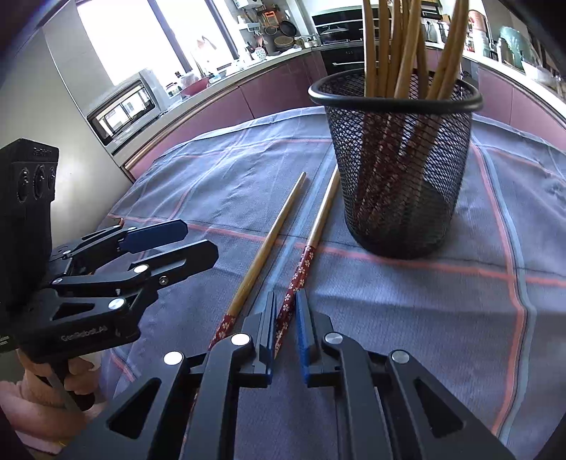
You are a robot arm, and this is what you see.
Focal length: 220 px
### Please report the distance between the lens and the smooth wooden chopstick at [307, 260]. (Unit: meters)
Approx. 0.137 meters

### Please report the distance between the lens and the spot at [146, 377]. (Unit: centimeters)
Approx. 5.0 centimeters

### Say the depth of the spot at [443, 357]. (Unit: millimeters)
Approx. 75 millimeters

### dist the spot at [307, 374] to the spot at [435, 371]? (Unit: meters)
Approx. 0.068 meters

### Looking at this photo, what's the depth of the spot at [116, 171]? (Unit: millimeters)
Approx. 422 millimeters

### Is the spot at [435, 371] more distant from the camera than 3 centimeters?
Yes

